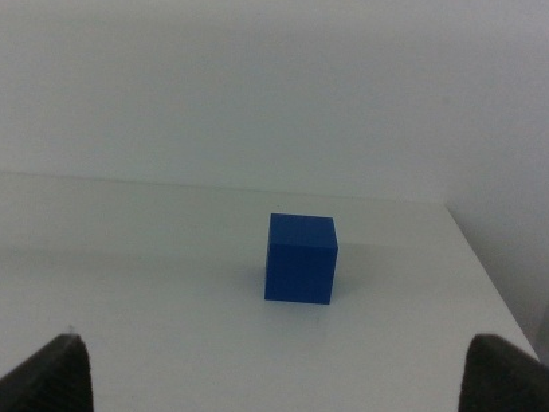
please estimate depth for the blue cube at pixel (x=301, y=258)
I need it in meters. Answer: 0.442 m from the camera.
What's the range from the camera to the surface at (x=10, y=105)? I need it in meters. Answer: It's 0.613 m away.
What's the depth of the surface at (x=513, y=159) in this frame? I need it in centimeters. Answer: The surface at (x=513, y=159) sits about 64.9 cm away.
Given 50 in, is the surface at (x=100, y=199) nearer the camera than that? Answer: Yep.
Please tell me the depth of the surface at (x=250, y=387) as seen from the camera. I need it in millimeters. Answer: The surface at (x=250, y=387) sits about 381 mm away.
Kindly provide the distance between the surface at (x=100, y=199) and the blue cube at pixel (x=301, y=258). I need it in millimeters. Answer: Close to 246 mm.
